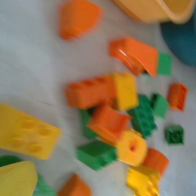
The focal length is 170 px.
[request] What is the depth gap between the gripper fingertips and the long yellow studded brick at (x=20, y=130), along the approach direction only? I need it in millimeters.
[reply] 48
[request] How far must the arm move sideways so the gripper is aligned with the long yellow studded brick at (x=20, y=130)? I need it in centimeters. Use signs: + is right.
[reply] -8
